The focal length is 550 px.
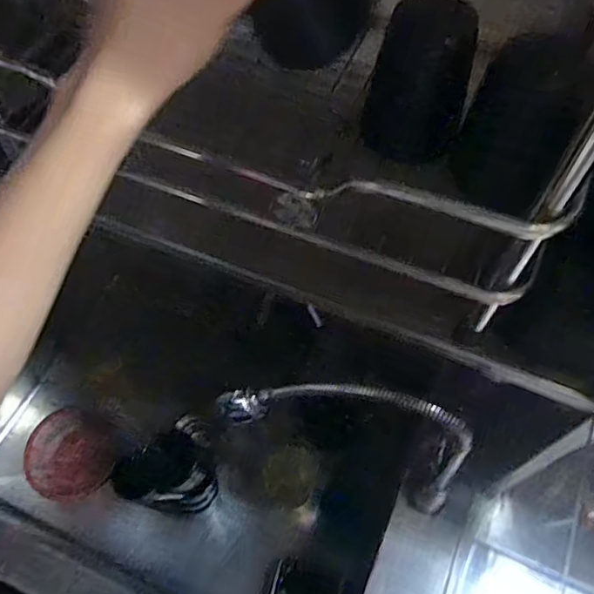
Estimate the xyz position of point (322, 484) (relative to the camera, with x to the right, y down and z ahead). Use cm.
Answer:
(4.5, 32.7, 96.3)

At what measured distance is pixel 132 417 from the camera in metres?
1.055

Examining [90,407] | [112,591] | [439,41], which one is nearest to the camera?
[439,41]

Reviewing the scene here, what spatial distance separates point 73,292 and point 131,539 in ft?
1.558

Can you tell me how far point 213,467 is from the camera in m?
1.001

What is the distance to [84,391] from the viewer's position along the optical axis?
107.6 centimetres

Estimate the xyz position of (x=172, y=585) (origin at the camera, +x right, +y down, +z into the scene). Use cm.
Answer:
(-21.4, 49.8, 95.1)

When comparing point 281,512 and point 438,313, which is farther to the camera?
point 281,512

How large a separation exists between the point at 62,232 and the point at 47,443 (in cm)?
86.5

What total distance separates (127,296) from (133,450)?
0.302 meters

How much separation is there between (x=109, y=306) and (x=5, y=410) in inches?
10.81

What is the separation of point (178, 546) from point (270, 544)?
166 millimetres

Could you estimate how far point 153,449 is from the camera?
3.375 ft

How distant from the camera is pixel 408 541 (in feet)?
2.208

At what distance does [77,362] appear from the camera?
1.093 metres

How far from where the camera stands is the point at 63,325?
1.085 m

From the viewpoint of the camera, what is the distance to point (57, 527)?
3.230 ft

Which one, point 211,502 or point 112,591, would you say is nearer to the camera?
point 112,591

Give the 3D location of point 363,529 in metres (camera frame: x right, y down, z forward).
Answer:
(0.112, 0.391, 0.928)

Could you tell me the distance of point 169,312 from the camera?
109.6cm

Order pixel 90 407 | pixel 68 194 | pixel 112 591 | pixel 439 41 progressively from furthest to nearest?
pixel 90 407 > pixel 112 591 > pixel 439 41 > pixel 68 194

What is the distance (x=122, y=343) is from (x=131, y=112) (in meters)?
0.888

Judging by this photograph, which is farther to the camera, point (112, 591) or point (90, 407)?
point (90, 407)
